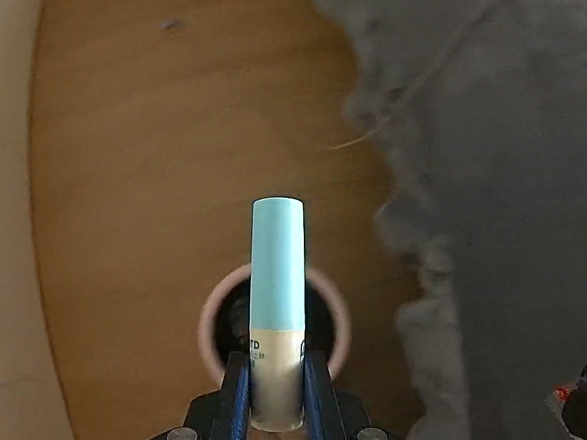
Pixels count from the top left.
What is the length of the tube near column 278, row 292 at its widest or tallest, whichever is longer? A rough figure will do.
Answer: Maybe 7 cm.
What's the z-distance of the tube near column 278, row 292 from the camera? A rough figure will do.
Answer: Its depth is about 11 cm.
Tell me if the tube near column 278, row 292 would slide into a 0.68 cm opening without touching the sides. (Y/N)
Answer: N
